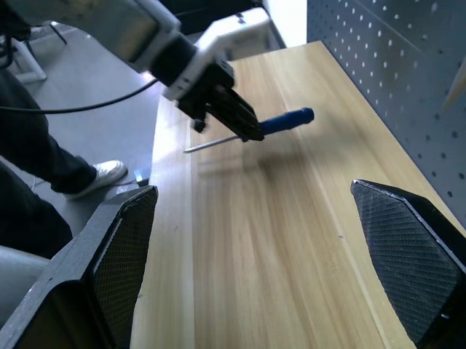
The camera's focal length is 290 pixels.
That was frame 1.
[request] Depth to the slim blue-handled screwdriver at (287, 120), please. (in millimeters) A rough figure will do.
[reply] 325 mm.
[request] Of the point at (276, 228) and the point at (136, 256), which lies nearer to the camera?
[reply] The point at (136, 256).
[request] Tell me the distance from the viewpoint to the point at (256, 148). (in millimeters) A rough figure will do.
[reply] 348 mm.
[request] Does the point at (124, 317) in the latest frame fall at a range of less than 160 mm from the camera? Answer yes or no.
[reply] Yes.
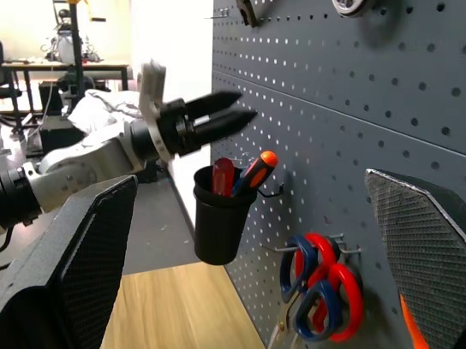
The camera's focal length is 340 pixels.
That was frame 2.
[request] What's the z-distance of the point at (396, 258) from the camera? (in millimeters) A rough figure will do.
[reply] 92 mm.
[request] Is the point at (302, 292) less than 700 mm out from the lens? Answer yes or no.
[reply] Yes.
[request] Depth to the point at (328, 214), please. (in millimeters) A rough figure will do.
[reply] 367 mm.
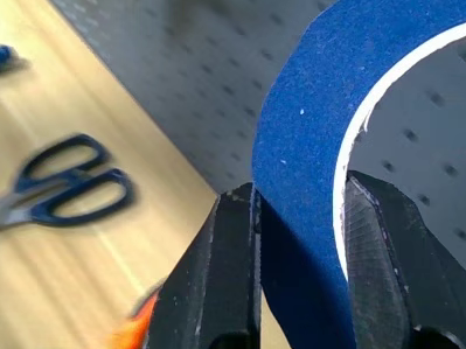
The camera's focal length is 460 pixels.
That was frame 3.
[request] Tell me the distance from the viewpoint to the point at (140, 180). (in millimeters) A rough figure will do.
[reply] 391 mm.
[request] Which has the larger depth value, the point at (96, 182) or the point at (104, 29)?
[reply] The point at (104, 29).
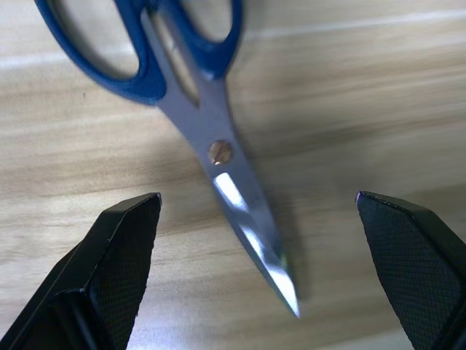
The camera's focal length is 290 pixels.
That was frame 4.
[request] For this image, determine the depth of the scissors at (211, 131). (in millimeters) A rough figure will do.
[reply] 122 mm.
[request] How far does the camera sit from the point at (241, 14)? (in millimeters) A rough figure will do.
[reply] 127 mm.
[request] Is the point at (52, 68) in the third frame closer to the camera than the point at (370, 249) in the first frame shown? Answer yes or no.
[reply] No.
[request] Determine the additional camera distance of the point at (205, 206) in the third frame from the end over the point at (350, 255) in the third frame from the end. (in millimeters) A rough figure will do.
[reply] 85 mm.
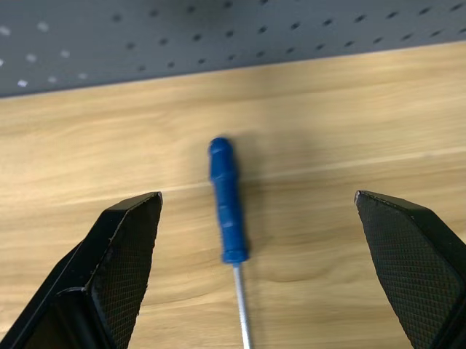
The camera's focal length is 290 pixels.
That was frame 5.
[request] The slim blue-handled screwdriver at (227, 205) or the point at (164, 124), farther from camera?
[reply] The point at (164, 124).
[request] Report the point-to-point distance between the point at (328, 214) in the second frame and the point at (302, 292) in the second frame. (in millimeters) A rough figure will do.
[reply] 85 mm.
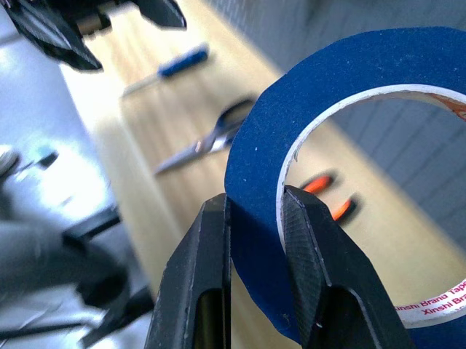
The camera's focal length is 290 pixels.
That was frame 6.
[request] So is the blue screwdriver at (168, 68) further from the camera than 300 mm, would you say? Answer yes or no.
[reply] Yes.
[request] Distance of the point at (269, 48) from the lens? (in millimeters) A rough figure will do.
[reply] 435 mm.
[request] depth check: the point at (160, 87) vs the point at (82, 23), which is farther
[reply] The point at (160, 87).
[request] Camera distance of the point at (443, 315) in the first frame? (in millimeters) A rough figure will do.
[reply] 62 mm.
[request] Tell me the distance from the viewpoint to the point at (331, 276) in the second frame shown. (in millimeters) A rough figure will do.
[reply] 313 mm.
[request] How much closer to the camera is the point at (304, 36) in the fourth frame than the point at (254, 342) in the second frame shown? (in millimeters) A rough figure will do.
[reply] 400 mm.
